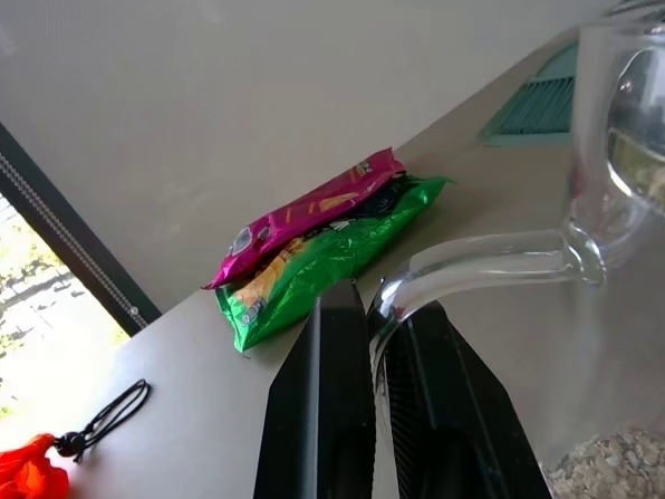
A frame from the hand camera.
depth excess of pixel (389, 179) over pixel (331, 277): 5.1 centimeters.
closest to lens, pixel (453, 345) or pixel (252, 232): Pixel (453, 345).
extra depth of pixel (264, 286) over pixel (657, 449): 18.9 centimeters.
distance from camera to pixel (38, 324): 105.4 centimeters.
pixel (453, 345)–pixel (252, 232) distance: 32.7 centimeters.
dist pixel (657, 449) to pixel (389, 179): 26.8 centimeters.
